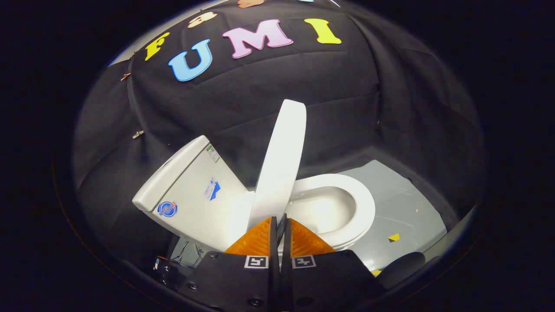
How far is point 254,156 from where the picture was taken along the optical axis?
3.358 ft

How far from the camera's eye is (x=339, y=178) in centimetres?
44.0

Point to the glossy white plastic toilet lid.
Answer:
[280,160]

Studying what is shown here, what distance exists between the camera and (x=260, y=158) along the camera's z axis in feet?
3.413

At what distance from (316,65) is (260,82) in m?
0.348

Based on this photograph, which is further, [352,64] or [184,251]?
[184,251]

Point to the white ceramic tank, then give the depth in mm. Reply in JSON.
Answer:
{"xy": [191, 190], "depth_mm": 330}

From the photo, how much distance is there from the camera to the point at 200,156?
0.413 meters

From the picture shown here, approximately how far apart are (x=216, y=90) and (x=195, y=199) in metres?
0.732

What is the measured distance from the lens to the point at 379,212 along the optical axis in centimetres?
55.6

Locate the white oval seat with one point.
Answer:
(347, 204)

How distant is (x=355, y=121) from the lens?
85.5cm

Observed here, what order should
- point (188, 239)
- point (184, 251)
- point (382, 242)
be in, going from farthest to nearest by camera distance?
point (184, 251) → point (382, 242) → point (188, 239)

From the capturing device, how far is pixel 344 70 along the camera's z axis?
0.628m

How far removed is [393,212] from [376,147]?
660 mm

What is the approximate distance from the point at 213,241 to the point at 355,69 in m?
1.183

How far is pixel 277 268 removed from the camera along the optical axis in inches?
2.43

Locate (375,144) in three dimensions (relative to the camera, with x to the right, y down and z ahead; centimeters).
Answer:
(76.2, -15.7, 97.6)

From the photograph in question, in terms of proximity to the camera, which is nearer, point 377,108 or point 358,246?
point 358,246

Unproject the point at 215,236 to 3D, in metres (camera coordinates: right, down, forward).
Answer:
(-0.200, 0.260, 0.339)
